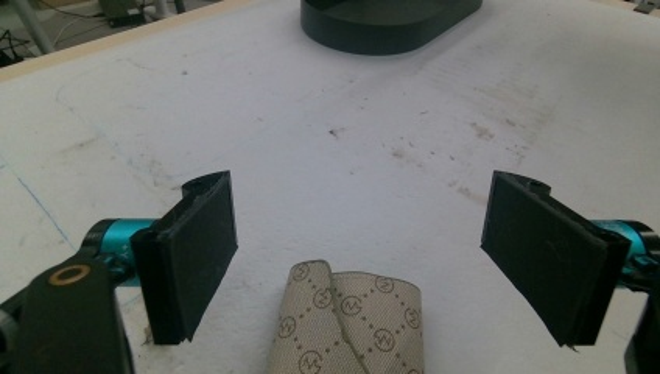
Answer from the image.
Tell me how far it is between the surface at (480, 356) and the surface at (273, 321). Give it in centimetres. 9.6 cm.
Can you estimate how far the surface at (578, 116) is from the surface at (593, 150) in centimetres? 4.6 cm.
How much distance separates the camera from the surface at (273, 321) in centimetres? 15.8 cm.
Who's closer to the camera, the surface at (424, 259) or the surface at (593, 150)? The surface at (424, 259).
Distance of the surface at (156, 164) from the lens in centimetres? 22.5 cm.
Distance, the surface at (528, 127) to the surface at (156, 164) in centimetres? 28.2 cm.
